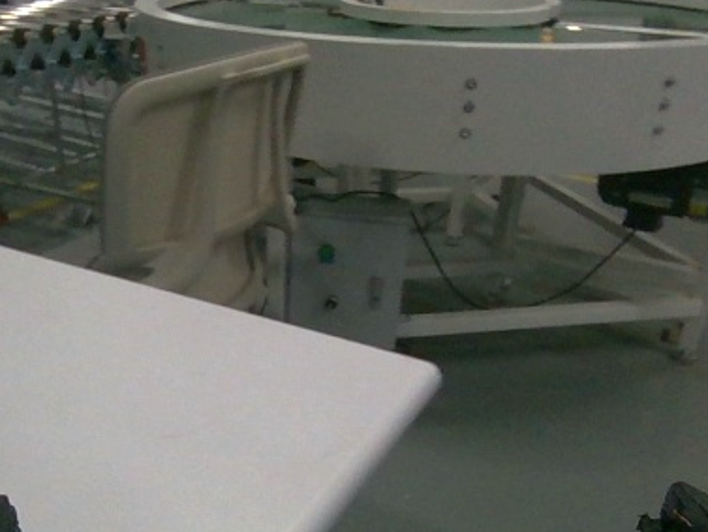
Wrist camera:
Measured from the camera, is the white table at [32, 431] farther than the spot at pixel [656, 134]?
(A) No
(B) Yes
(A)
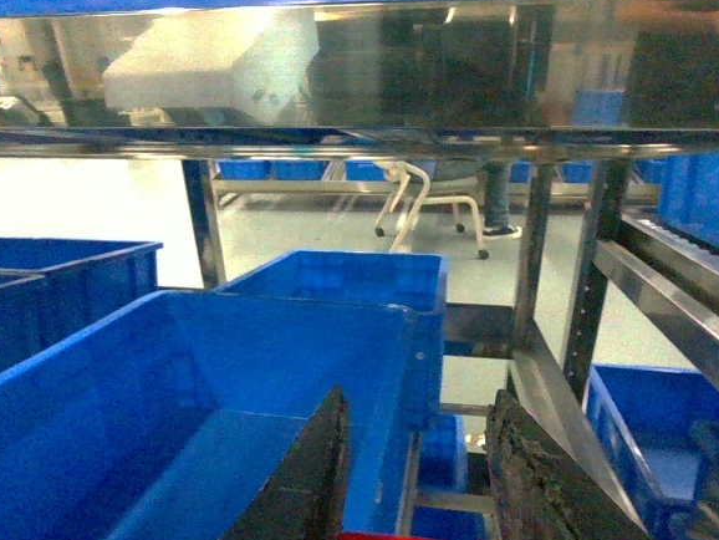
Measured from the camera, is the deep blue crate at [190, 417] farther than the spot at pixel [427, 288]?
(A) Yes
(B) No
(B)
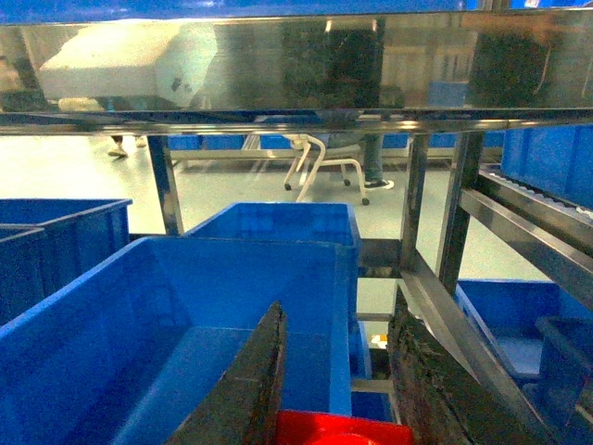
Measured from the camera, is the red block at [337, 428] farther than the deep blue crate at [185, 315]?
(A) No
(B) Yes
(A)
